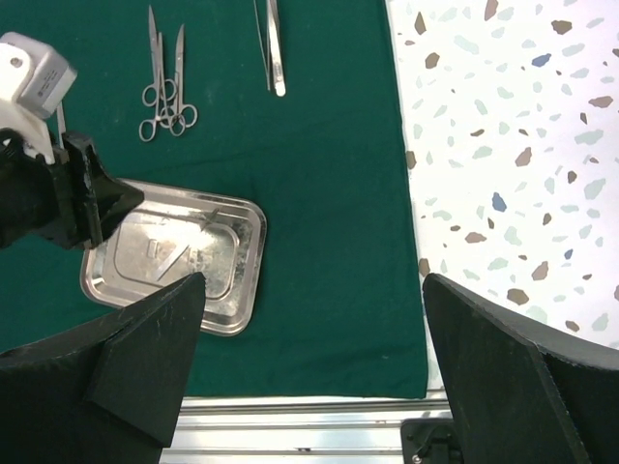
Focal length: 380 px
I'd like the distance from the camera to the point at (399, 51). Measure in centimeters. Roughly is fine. Approx. 43 centimeters
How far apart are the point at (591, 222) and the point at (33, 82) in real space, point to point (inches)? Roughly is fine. Approx. 19 inches
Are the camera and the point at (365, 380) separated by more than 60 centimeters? No
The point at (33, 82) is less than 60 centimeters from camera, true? Yes
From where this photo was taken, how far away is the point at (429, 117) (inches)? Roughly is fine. Approx. 16 inches
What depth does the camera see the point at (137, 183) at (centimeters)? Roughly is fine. Approx. 49 centimeters
